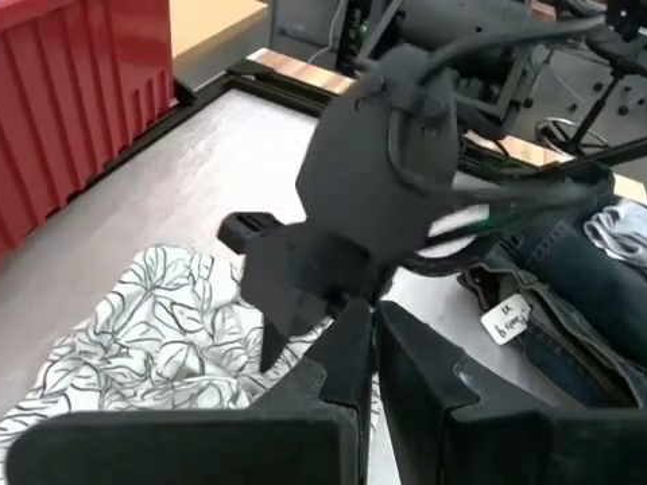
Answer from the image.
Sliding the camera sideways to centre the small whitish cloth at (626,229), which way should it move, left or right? right
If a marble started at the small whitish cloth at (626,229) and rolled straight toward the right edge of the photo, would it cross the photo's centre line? no
